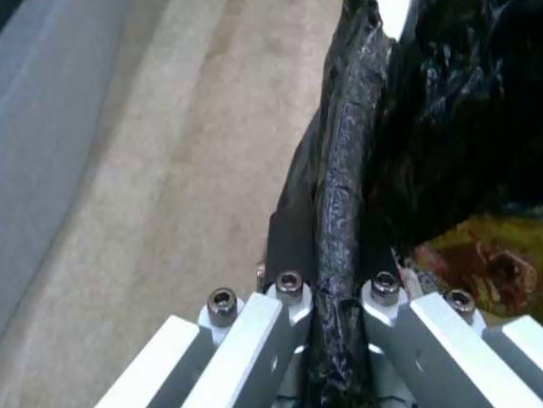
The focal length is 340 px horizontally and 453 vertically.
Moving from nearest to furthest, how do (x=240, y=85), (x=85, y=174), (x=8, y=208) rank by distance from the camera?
1. (x=8, y=208)
2. (x=85, y=174)
3. (x=240, y=85)

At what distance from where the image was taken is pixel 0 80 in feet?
1.306

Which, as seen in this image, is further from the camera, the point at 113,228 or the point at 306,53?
the point at 306,53

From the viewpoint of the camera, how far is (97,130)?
1.956ft

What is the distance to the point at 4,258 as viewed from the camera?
0.426m

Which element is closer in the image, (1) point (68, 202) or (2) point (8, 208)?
(2) point (8, 208)

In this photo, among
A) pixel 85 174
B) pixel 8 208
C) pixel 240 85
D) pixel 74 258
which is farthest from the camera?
pixel 240 85

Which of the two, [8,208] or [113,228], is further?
[113,228]

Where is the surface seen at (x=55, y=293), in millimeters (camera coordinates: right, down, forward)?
(-297, 93, 479)

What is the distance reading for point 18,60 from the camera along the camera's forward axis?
0.416 metres

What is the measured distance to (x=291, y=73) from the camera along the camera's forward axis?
676 millimetres

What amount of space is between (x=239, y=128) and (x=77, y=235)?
28.5 centimetres

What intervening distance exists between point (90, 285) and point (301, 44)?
1.705 ft

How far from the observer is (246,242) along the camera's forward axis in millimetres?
516

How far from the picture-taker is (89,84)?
1.845ft

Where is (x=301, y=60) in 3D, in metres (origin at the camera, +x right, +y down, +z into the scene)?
(0.064, -0.222, 0.693)

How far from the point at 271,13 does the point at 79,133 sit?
43.9 cm

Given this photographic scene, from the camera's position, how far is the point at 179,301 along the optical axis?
1.565 feet

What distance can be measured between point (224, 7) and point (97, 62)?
11.72 inches

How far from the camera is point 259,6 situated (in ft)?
2.503

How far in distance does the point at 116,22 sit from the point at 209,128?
10.01 inches

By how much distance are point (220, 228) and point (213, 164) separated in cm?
9.5

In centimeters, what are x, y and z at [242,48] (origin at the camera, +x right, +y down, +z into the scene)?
(-5.8, -24.3, 70.2)
